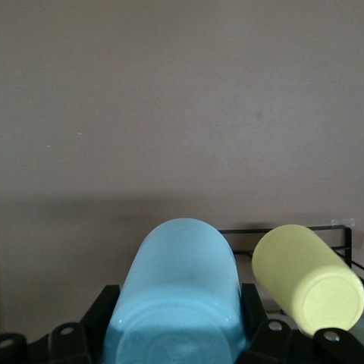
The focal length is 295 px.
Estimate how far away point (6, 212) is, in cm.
35.5
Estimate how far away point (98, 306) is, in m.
0.13
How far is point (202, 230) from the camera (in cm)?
18.8
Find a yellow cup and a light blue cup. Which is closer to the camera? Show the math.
Yellow cup: at (306, 277), depth ~ 21.0 cm
Light blue cup: at (178, 292), depth ~ 11.9 cm
Depths: 11.9 < 21.0
Closer: light blue cup
